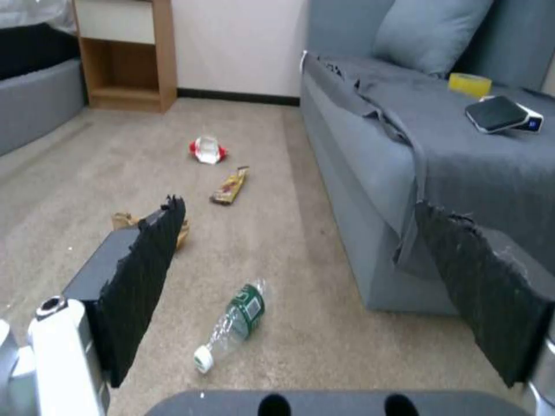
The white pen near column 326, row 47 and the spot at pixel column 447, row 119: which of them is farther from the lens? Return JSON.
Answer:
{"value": null}
What distance separates the spot at pixel column 404, row 152 from the camera? Use mm. Return JSON.
Answer:
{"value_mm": 488}
Find the bottle and give the pixel. Return JSON.
Answer:
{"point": [234, 323]}
How much distance separates the camera from the spot at pixel column 161, row 104? Use mm. Return JSON.
Answer:
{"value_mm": 1571}
